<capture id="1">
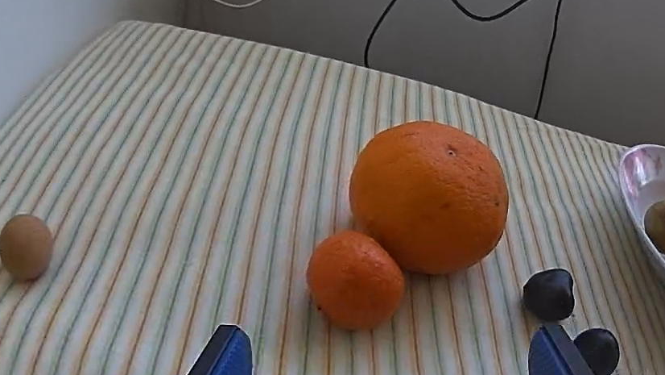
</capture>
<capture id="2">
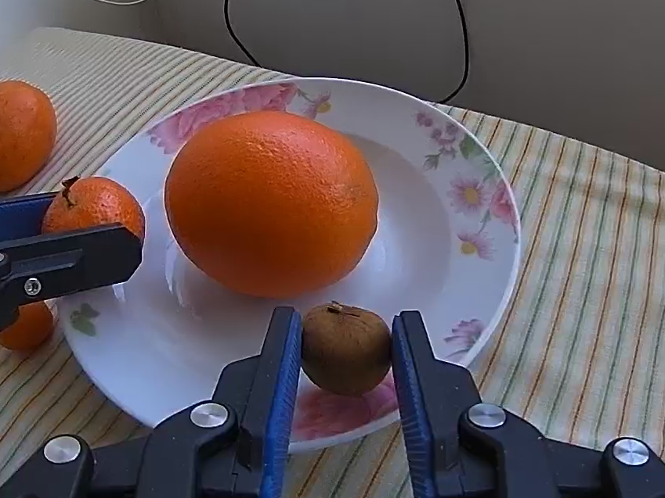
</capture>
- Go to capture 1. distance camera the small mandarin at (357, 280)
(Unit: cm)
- About 17.6 cm
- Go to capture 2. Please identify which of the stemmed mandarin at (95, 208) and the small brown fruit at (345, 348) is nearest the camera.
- The small brown fruit
